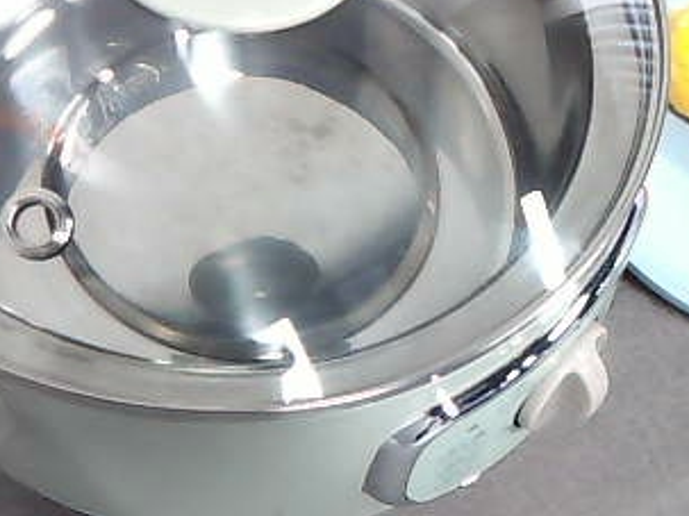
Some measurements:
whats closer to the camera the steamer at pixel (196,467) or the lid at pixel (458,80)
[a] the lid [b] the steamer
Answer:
[b] the steamer
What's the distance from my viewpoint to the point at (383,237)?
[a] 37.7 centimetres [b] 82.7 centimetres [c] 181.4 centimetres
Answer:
[a] 37.7 centimetres
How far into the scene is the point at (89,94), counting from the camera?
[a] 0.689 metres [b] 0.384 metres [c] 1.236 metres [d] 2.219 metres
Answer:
[b] 0.384 metres
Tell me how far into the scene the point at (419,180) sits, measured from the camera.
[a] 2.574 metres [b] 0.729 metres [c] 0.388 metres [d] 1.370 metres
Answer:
[c] 0.388 metres
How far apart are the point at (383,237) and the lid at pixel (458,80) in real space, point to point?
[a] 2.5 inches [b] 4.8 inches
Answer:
[a] 2.5 inches
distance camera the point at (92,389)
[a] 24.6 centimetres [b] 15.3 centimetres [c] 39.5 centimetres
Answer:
[a] 24.6 centimetres
